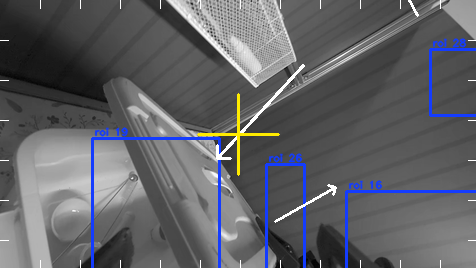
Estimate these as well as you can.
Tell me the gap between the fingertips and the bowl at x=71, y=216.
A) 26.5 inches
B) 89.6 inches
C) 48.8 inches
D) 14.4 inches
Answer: D
